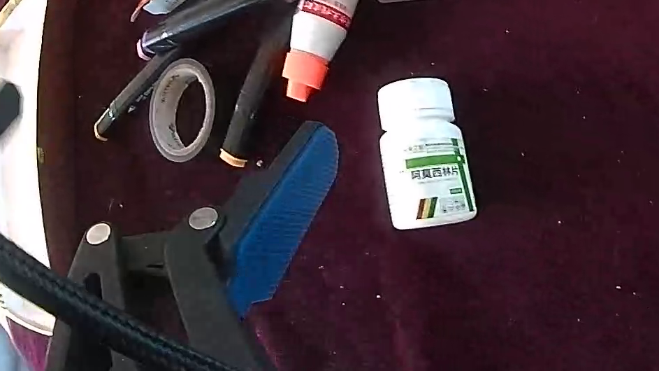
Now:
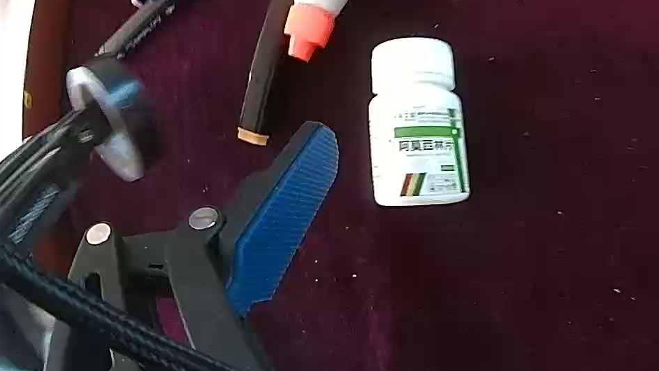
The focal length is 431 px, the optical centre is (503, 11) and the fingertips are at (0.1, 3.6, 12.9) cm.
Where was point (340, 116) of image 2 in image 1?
[351, 151]
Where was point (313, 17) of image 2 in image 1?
[307, 62]
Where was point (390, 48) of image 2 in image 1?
[395, 88]
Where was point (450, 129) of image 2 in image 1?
[454, 157]
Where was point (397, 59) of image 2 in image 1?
[402, 97]
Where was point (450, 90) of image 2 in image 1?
[451, 122]
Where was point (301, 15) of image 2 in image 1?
[297, 60]
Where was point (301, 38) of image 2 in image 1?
[297, 82]
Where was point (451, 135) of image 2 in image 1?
[457, 162]
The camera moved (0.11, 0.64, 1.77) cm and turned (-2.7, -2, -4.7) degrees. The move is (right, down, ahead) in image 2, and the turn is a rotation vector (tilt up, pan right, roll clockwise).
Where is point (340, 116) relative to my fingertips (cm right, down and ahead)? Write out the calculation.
Match in image 1: (351, 151)
Lens distortion: too large to triangulate
Estimated depth ≈ 16.8 cm
Right of the camera ≈ -6.8 cm
Down from the camera ≈ 4.4 cm
Offset = (right, down, depth) − fingertips = (-6.8, 4.4, 16.8) − (0.1, 3.6, 12.9) = (-6.9, 0.8, 3.9) cm
Between the fingers? no
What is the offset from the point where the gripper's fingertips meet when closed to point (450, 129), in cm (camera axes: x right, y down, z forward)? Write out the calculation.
Match in image 1: (454, 157)
Lens distortion: too large to triangulate
Estimated depth ≈ 14.2 cm
Right of the camera = (x − centre x) × depth / focal length = (450 − 503) × 14.2 / 431 = -1.7 cm
Down from the camera = (y − centre y) × depth / focal length = (129 − 11) × 14.2 / 431 = 3.9 cm
Offset = (right, down, depth) − fingertips = (-1.7, 3.9, 14.2) − (0.1, 3.6, 12.9) = (-1.8, 0.3, 1.3) cm
Between the fingers? maybe
